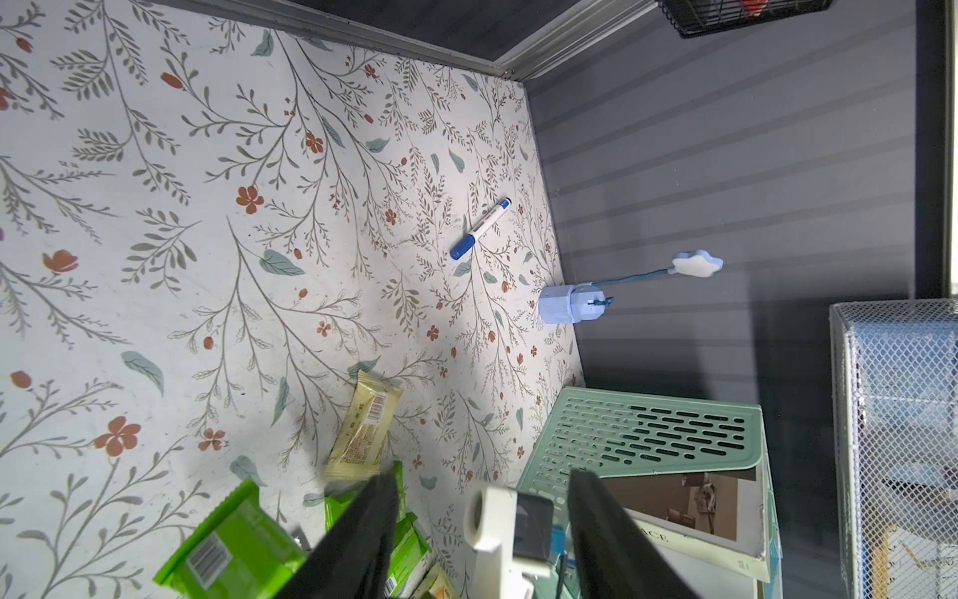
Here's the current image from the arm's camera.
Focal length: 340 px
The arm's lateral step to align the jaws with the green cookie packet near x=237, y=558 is 0.123 m to the left.
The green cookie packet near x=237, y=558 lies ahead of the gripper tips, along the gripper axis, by 0.035 m.
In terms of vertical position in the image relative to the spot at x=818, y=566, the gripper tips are further up.
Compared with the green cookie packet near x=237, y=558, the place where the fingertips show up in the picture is higher.
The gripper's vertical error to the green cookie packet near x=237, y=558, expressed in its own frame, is 0.100 m down.
